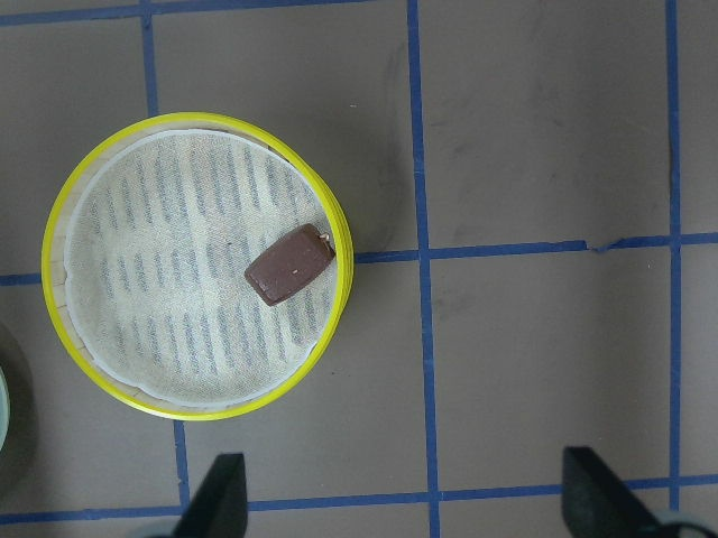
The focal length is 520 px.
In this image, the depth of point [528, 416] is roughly 50.1 centimeters.
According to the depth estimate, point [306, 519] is 51.1 centimeters from the camera.
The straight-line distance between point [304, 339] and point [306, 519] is 22.0 centimeters.
